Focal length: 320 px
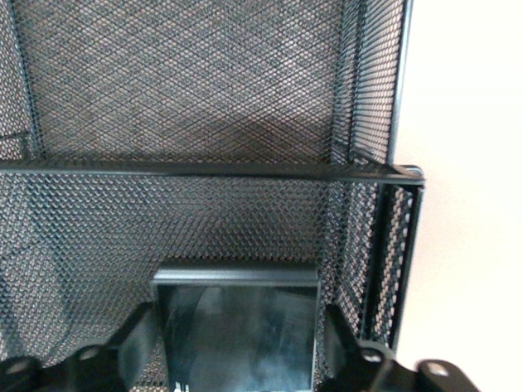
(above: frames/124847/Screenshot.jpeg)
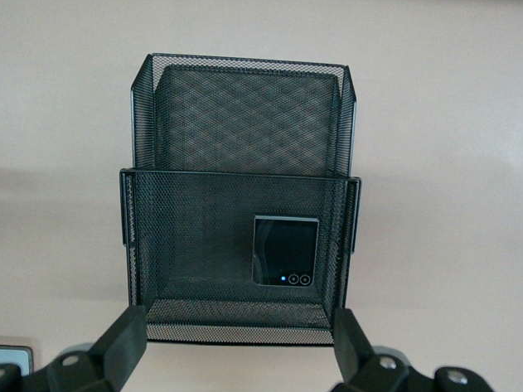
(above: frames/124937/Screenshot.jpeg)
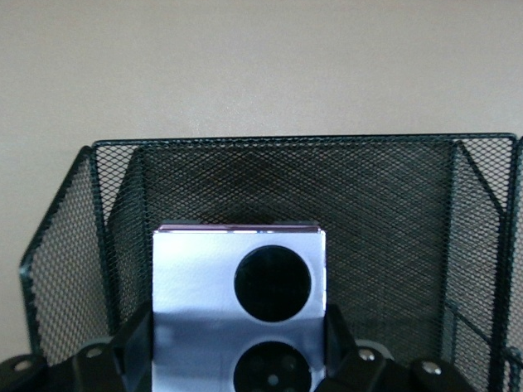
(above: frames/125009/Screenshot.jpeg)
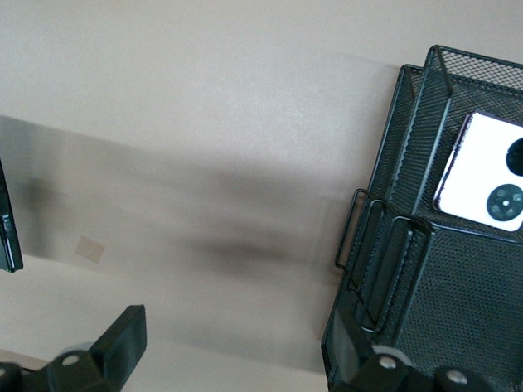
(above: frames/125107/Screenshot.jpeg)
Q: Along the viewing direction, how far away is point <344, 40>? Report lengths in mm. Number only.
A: 325
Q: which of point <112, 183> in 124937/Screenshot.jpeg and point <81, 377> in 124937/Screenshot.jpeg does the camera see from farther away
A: point <112, 183> in 124937/Screenshot.jpeg
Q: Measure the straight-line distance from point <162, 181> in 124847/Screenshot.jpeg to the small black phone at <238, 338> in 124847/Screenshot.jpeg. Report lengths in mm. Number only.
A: 162
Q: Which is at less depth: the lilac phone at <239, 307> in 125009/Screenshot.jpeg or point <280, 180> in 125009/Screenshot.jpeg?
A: lilac phone at <239, 307> in 125009/Screenshot.jpeg
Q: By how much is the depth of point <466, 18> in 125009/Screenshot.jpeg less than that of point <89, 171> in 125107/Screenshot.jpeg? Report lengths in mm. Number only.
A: 118
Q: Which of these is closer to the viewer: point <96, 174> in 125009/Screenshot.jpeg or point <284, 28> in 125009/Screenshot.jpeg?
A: point <96, 174> in 125009/Screenshot.jpeg
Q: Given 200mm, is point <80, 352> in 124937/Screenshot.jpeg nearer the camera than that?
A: Yep
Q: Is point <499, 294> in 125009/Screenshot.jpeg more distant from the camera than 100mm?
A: Yep
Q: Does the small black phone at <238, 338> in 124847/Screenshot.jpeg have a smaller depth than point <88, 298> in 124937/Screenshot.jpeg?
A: Yep
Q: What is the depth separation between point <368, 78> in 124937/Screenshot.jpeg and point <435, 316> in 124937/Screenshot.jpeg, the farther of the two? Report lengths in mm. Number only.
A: 75
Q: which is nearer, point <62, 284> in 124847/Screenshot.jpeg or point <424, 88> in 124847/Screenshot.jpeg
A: point <424, 88> in 124847/Screenshot.jpeg
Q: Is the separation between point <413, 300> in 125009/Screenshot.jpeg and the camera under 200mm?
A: Nope
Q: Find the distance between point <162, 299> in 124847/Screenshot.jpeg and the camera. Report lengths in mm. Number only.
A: 142
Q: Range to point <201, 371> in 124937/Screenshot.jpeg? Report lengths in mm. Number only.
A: 551
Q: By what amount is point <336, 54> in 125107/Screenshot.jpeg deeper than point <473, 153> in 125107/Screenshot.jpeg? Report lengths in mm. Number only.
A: 69
